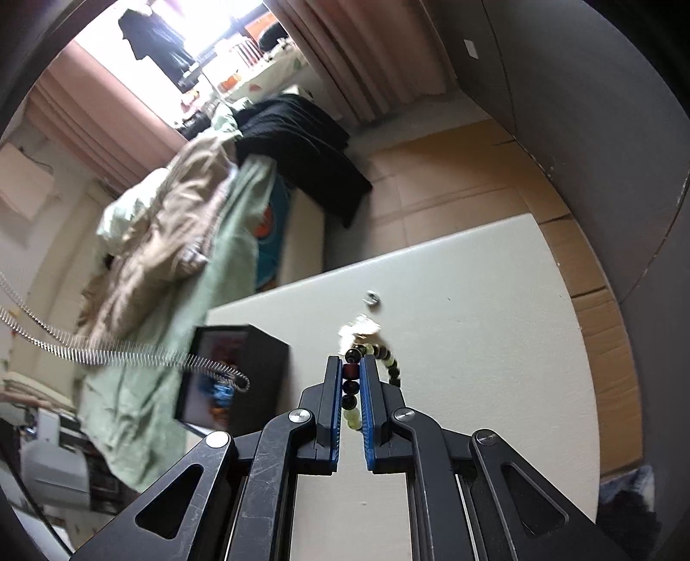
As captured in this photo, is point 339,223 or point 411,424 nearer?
point 411,424

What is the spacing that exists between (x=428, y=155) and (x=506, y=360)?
1.064 metres

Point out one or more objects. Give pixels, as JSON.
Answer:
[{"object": "beaded bracelet", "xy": [350, 386]}]

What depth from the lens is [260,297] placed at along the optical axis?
1.074 ft

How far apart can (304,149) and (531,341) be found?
0.822m

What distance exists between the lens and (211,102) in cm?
148.4

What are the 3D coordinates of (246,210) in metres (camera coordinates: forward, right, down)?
(0.549, -0.233, -0.196)

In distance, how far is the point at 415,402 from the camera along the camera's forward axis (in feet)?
0.599

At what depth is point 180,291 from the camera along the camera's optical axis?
469 millimetres

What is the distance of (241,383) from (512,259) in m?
0.252

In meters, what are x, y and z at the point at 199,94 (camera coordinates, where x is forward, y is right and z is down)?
(1.610, -1.371, -1.859)

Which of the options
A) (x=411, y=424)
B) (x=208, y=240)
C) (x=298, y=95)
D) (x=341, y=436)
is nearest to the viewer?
(x=411, y=424)

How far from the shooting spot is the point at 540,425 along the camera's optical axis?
12.7 centimetres

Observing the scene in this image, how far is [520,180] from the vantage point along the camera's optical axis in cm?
70.3

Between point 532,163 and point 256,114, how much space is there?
1.113 metres

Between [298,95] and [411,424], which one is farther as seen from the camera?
[298,95]

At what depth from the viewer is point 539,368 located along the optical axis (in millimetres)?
145

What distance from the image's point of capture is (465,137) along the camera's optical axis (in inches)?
36.33
